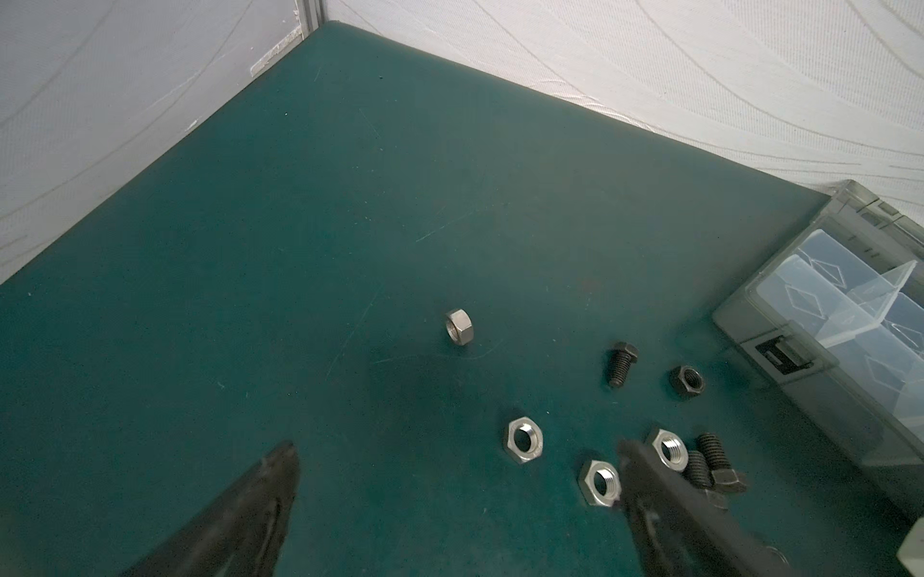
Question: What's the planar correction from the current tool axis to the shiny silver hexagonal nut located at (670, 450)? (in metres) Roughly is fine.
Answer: 0.15 metres right, 0.11 metres down

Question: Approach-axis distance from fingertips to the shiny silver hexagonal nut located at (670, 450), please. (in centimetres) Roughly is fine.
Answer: ~9 centimetres

